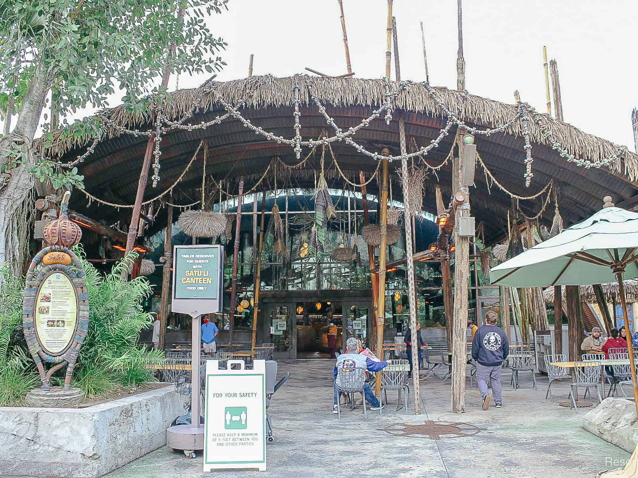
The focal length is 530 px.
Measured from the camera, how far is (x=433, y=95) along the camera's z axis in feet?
24.8

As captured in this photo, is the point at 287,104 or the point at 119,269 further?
the point at 287,104

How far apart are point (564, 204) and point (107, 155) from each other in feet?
27.3

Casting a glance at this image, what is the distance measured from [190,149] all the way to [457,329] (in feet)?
17.9

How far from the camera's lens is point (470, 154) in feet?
21.6

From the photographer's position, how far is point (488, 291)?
15.9 m

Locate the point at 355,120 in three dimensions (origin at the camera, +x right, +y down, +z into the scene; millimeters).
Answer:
(579, -1862, 8361)

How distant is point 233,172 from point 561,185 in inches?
243

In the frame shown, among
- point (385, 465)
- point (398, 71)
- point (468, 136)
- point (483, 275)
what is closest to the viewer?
point (385, 465)

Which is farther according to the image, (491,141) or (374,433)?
(491,141)

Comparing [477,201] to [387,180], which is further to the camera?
[477,201]

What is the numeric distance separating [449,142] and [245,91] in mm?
3437

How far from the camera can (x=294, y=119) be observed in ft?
28.2

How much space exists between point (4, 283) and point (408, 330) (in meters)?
8.10

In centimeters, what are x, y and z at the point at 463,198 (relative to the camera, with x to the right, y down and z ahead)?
(182, -51, 674)

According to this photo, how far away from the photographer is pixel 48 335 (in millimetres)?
4661

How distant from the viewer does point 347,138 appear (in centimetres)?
747

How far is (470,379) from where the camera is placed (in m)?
9.79

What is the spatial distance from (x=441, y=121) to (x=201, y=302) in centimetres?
497

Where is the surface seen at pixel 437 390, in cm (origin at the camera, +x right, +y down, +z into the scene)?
(198, 255, 894)

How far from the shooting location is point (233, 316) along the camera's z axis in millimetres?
13619

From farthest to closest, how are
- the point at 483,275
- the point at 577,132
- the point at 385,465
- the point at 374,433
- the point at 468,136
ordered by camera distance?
1. the point at 483,275
2. the point at 577,132
3. the point at 468,136
4. the point at 374,433
5. the point at 385,465

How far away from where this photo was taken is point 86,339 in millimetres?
5048
